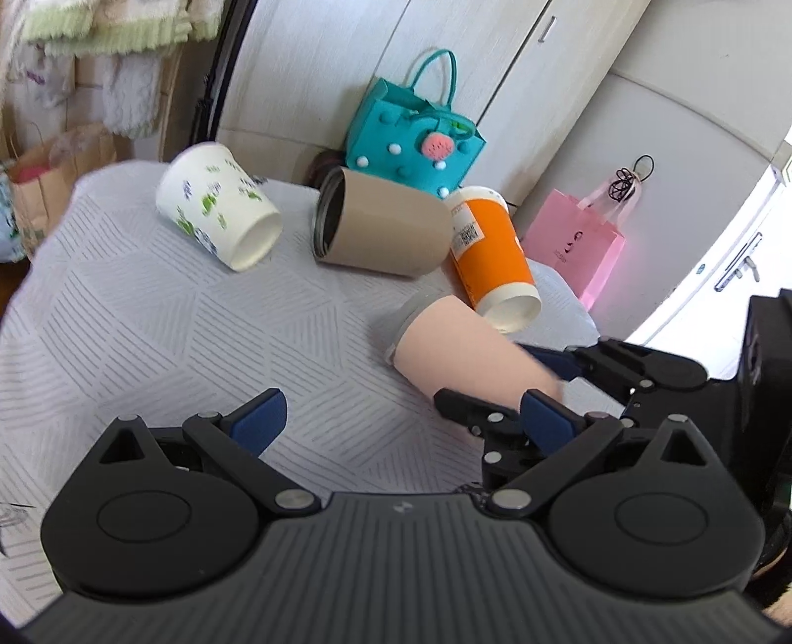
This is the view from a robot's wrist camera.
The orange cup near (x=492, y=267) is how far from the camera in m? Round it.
0.31
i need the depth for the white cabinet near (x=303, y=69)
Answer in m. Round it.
0.74
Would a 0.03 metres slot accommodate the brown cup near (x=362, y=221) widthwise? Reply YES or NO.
NO
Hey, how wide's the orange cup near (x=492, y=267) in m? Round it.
0.06
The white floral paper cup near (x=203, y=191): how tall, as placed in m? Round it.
0.06
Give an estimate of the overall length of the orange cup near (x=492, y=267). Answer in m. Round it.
0.15
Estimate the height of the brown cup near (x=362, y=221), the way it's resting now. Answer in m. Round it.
0.07
